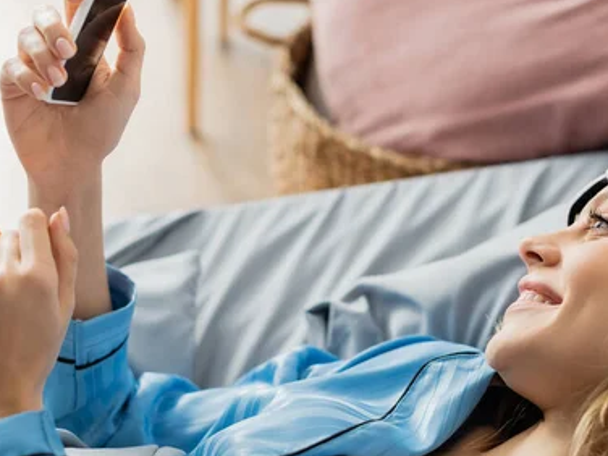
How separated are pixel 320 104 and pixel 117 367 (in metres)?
0.91

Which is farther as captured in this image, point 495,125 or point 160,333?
point 495,125

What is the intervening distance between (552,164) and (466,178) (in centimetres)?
12

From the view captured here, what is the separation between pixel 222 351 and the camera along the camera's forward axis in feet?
4.60

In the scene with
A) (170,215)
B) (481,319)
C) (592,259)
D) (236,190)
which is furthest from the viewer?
(236,190)

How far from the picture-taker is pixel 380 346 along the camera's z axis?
3.97 ft

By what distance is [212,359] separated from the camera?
140cm

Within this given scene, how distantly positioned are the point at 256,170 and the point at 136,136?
0.93 feet

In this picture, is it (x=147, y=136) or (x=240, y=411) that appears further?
(x=147, y=136)

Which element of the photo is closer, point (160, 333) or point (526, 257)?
point (526, 257)

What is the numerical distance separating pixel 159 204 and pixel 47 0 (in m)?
0.77

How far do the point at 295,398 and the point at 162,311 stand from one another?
0.31 m

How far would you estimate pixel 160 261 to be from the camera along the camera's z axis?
1.45 metres

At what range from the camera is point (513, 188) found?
1.54 meters

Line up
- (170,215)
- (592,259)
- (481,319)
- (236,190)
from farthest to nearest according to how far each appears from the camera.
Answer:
(236,190), (170,215), (481,319), (592,259)

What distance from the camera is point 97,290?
1143 mm

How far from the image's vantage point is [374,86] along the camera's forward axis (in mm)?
1799

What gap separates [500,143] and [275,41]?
711mm

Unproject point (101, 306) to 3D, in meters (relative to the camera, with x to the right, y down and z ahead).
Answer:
(-0.20, 0.08, 1.15)

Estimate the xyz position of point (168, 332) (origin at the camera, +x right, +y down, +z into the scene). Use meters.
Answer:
(-0.16, 0.12, 1.36)

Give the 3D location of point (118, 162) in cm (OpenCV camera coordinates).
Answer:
(-39, -14, 245)

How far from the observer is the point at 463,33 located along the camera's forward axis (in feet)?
5.72

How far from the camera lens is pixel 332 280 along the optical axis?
1.46 m
